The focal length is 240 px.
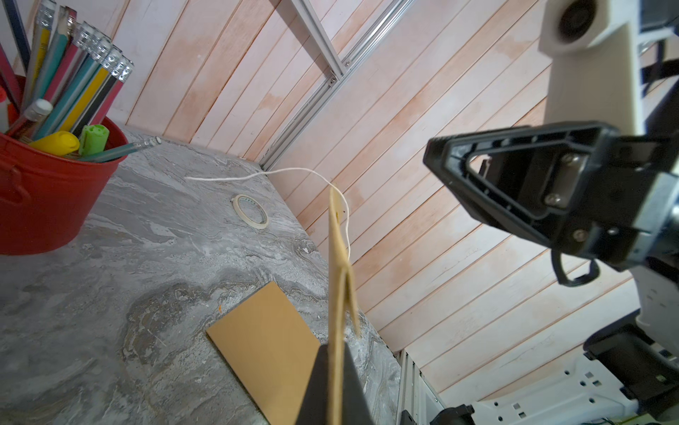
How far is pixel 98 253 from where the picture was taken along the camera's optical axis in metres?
0.26

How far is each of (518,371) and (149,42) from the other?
1.06 m

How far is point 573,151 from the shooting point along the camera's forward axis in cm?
12.2

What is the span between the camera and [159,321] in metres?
0.27

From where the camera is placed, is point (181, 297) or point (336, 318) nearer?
point (336, 318)

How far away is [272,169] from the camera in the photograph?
83.1 centimetres

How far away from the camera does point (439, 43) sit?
2.159 feet

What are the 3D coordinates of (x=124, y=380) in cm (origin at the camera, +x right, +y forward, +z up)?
(-18.8, 21.4, -13.7)

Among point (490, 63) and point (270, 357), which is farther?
point (490, 63)

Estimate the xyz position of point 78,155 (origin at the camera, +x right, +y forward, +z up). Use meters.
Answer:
(-0.209, 0.195, 0.048)

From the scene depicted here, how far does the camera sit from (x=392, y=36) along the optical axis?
2.274 feet

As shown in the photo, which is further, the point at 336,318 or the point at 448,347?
the point at 448,347

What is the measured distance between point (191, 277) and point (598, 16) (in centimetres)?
43.9

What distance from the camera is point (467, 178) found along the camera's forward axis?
0.13 metres

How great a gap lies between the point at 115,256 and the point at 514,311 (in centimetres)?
83.8

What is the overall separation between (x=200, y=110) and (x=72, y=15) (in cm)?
36.2

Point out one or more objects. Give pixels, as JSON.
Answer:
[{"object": "file bag", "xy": [336, 276]}]

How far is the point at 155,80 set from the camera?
0.43m
